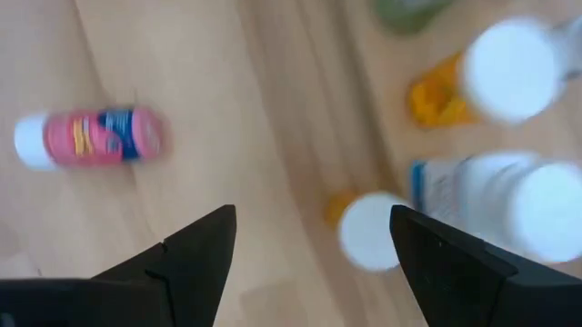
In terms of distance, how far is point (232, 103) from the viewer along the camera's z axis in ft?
0.742

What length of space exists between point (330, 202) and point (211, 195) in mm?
92

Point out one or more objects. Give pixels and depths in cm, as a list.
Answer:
- small orange bottle [369, 231]: 16.8 cm

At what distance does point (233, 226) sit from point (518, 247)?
0.112 meters

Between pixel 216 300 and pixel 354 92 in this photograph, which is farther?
pixel 354 92

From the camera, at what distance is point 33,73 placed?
0.215m

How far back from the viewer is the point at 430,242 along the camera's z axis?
0.267 ft

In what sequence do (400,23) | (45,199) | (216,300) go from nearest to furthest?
(216,300)
(400,23)
(45,199)

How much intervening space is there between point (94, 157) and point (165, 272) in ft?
0.547

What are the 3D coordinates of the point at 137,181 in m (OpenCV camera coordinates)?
(-0.114, 0.012, 0.221)

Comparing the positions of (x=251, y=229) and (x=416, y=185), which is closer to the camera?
(x=416, y=185)

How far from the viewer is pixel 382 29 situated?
0.627ft

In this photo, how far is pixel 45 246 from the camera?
0.707 ft

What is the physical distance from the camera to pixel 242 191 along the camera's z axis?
0.744 ft

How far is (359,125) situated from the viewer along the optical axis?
23.4 centimetres

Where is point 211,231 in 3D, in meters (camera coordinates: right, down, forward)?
(-0.021, 0.018, 0.081)

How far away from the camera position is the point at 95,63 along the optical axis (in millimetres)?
218

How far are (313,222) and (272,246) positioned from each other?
0.121 feet
